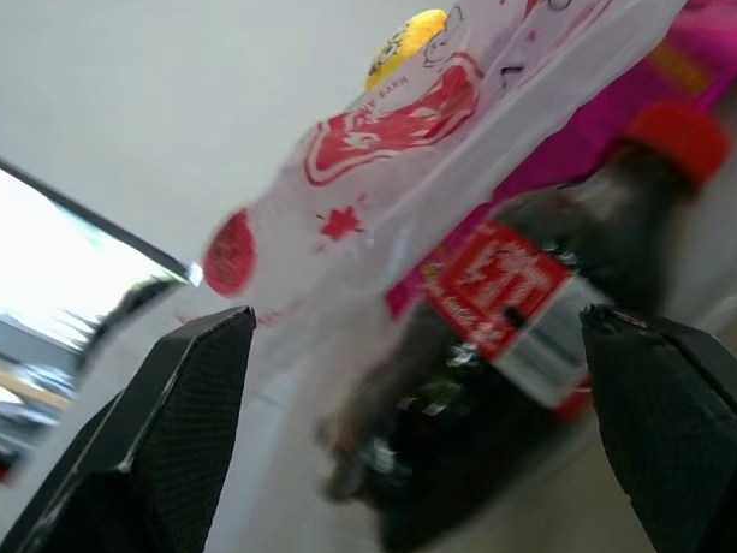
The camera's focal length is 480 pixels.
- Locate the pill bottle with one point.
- I don't see the pill bottle anywhere in the frame.
- what is distance of the dark red-capped cola bottle @ 517,351 to the camera
- Somewhere near 11.1 cm.
- Which is the more faraway one, point 670,429 or point 336,196?
- The more distant is point 336,196.
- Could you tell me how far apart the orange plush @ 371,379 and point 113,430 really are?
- I don't see the orange plush anywhere in the frame.
- Need depth of point 232,390 from the camera.
- Approximately 9.2 cm.
